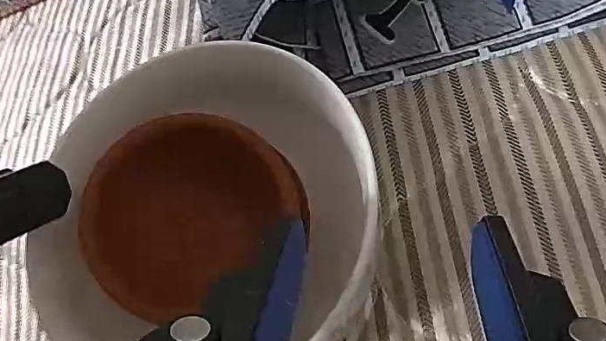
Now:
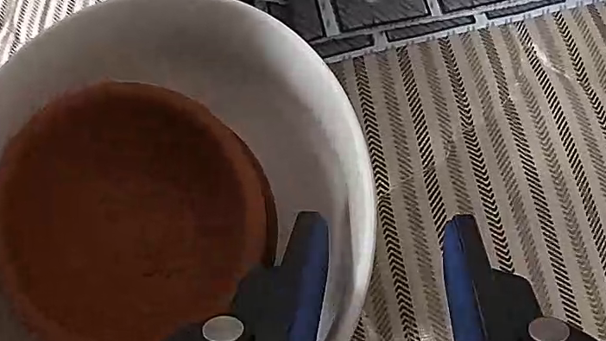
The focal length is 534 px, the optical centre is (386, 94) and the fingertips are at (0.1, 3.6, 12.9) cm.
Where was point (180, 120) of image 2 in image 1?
[233, 143]
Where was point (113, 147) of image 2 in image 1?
[180, 168]
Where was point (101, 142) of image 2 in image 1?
[170, 165]
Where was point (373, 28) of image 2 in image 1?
[392, 65]
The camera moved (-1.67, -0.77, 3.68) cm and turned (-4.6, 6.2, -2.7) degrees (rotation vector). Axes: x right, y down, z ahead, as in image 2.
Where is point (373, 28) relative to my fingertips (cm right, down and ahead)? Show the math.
Match in image 1: (392, 65)
Lens distortion: small
Corrected for the turn = (392, 65) rotated by (4.6, -6.2, 2.7) degrees = (336, 20)
Shift in x = 336 - 373 = -37 px
Pixels from centre = 336 - 386 = -50 px
Depth = (focal length × move right - pixels from centre × move ahead) / shift = (534 × (-1.67) - (-50) × 3.68) / (-37) = (-891.78 - (-184)) / (-37) = -707.78 / (-37) = 19.1 cm
Right of the camera = (x - centre x) × depth / focal length = (373 - 386) × 19.1 / 534 = -0.5 cm
Down from the camera = (y - centre y) × depth / focal length = (28 - 94) × 19.1 / 534 = -2.4 cm
Offset = (right, down, depth) - fingertips = (-0.5, -2.4, 19.1) - (0.1, 3.6, 12.9) = (-0.6, -6.0, 6.2) cm
Between the fingers? no
